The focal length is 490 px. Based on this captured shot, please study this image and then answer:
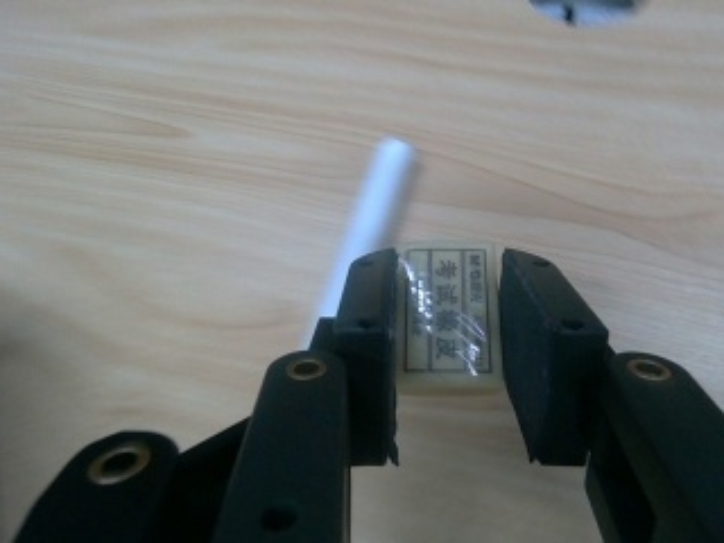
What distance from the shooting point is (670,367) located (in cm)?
6.8

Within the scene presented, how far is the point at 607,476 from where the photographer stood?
0.220ft

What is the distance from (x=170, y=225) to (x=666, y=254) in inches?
6.56

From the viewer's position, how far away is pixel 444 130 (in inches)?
6.94

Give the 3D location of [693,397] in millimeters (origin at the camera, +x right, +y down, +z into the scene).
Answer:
(44, 17, 62)

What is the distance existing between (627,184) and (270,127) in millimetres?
131

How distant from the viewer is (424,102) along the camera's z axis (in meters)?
0.184

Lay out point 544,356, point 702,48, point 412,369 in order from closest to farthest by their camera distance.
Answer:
point 544,356 → point 412,369 → point 702,48

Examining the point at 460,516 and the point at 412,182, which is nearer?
the point at 460,516

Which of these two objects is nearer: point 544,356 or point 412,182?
point 544,356

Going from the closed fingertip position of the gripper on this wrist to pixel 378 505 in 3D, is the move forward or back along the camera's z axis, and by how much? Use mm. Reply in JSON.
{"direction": "forward", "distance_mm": 19}

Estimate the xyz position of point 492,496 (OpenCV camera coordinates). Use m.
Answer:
(0.034, 0.058, 0.125)

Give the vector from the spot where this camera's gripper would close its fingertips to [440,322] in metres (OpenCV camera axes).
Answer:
(0.002, 0.006, 0.007)

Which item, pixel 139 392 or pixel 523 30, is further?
pixel 523 30

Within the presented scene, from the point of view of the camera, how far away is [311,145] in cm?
18.6

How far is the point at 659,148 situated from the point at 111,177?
0.661 feet

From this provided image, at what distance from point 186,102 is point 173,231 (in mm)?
62

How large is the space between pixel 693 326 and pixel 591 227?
41 mm

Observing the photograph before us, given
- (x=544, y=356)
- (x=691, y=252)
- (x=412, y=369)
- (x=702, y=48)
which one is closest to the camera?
(x=544, y=356)

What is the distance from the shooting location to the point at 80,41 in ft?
0.796

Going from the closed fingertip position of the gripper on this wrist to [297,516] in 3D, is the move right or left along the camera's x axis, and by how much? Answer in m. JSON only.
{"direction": "left", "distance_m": 0.024}

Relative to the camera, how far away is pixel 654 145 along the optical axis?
15.6 cm

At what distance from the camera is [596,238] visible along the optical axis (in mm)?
147

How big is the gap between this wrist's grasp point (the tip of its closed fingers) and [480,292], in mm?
14

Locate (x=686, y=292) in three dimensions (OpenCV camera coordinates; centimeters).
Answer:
(9.4, 0.6, 13.5)

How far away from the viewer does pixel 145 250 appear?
18.2 centimetres

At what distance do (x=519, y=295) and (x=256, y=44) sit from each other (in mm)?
179
